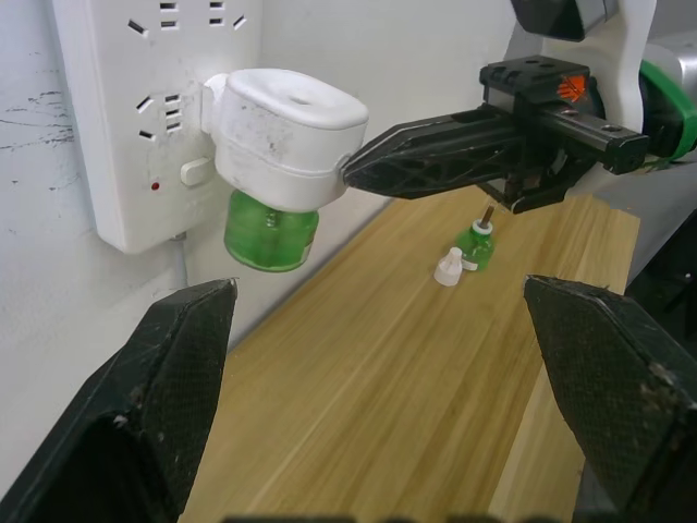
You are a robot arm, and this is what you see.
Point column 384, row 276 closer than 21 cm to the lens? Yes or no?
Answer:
No.
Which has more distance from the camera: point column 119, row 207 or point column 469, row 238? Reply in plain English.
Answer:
From the camera's viewpoint, the farther of point column 469, row 238 and point column 119, row 207 is point column 469, row 238.
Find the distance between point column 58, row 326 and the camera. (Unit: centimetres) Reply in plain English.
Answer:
The scene depth at point column 58, row 326 is 21.4 cm.
